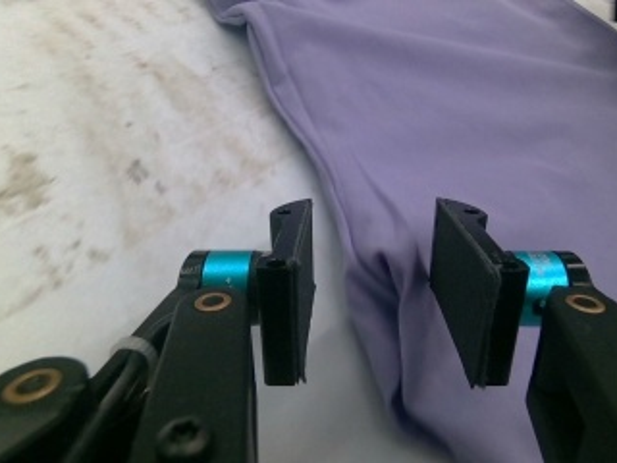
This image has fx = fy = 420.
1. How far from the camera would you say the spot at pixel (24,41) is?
Roughly 159 mm.
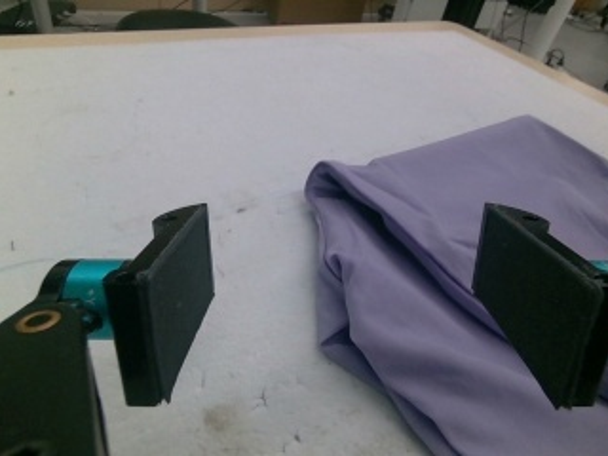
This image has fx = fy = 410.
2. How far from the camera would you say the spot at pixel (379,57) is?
Roughly 399 mm.
